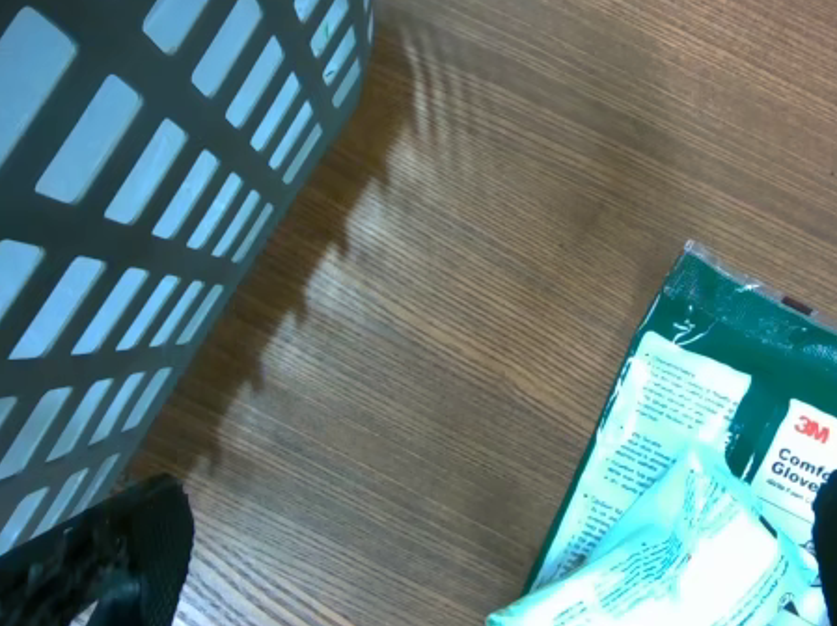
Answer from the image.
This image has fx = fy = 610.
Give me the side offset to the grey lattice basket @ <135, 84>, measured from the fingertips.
The side-to-side move that centers the gripper on the grey lattice basket @ <135, 84> is 7.4 centimeters to the left.
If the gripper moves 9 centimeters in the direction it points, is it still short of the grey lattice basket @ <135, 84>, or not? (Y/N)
N
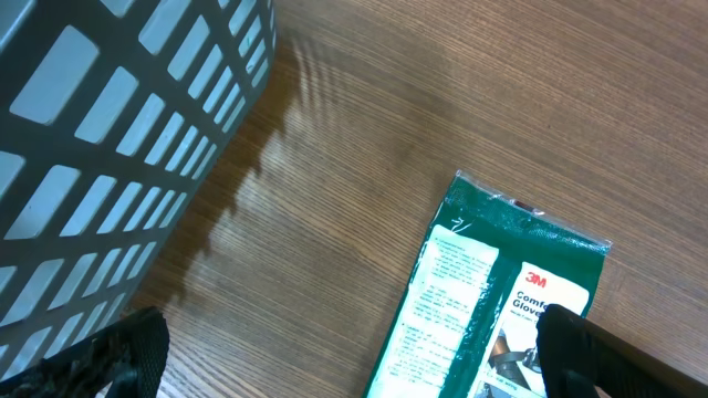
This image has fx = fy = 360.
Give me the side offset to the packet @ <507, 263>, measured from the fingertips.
The side-to-side move that centers the gripper on the packet @ <507, 263> is 11.4 centimeters to the right.
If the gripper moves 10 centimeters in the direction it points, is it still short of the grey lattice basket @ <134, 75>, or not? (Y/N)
N
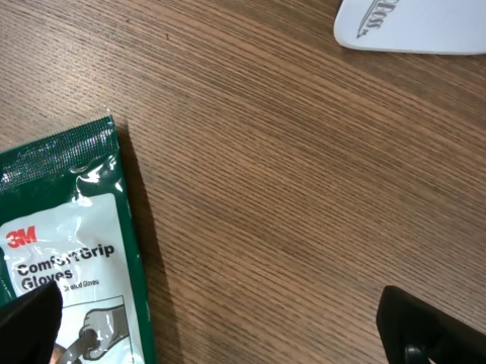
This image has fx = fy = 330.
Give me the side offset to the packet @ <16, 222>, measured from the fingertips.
The side-to-side move that centers the gripper on the packet @ <16, 222> is 9.8 centimeters to the left.
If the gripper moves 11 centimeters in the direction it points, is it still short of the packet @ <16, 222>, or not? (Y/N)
N
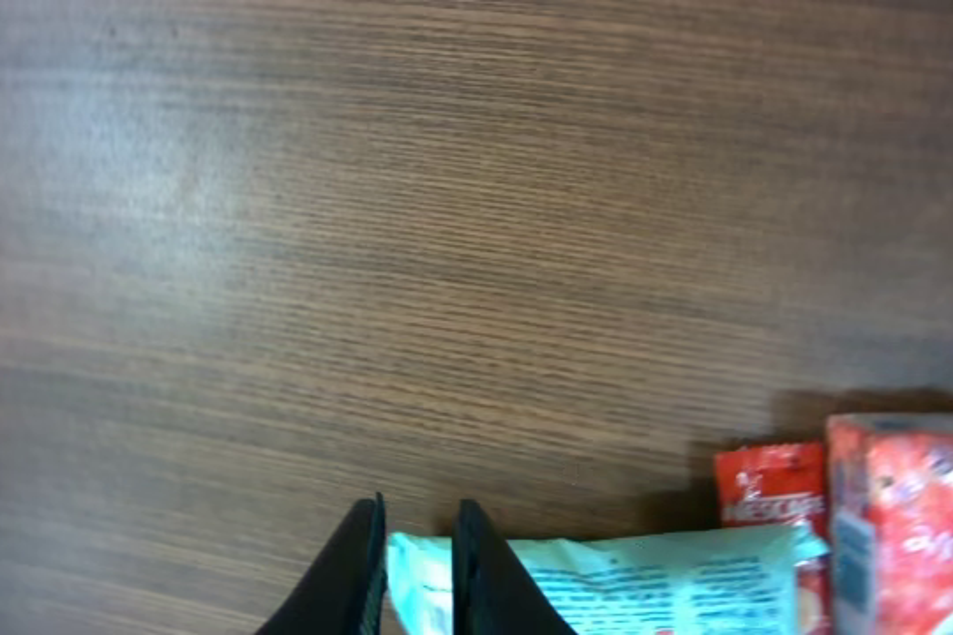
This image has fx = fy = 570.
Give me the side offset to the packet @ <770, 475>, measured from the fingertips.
The side-to-side move that centers the gripper on the packet @ <770, 475> is 11.0 centimeters to the right.
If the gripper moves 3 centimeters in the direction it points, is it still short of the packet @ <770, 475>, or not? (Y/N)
Y
